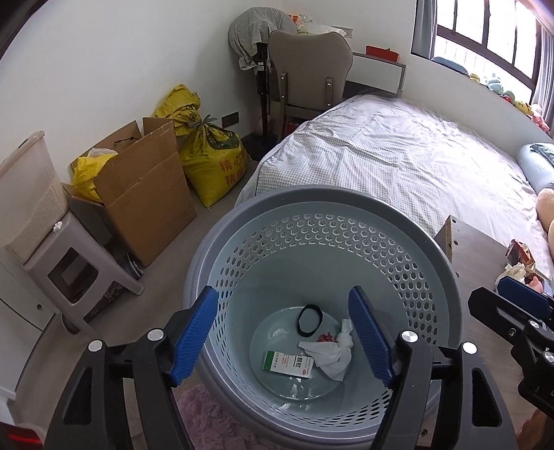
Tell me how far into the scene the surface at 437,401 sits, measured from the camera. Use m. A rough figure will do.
0.09
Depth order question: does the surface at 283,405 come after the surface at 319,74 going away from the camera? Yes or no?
No
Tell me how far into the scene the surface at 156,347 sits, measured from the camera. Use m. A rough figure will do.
0.06
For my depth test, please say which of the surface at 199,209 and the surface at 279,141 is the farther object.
surface at 279,141
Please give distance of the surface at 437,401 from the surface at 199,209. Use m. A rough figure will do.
1.23
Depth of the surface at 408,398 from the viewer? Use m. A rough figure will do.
0.04
